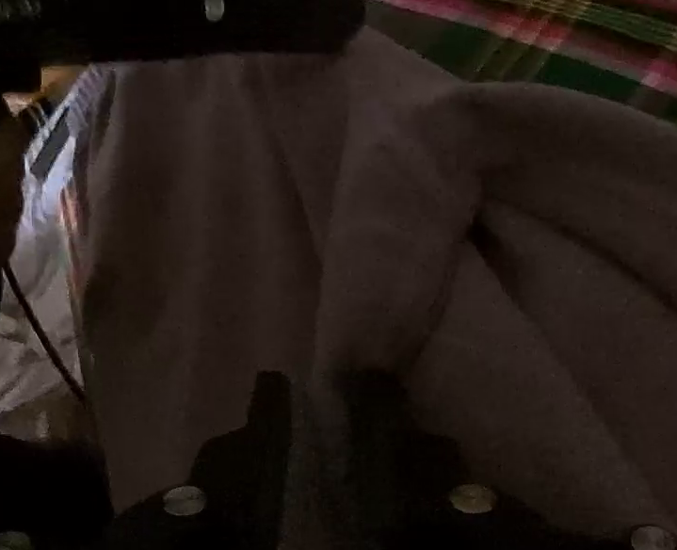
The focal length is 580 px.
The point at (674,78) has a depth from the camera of 134 mm.
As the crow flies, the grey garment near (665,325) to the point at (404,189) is 69 mm.
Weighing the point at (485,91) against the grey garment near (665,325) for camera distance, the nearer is the grey garment near (665,325).
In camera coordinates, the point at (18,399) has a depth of 636 mm.
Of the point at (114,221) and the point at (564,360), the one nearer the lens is the point at (564,360).
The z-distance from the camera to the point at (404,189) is 139 mm.
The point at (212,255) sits 195 mm from the camera.
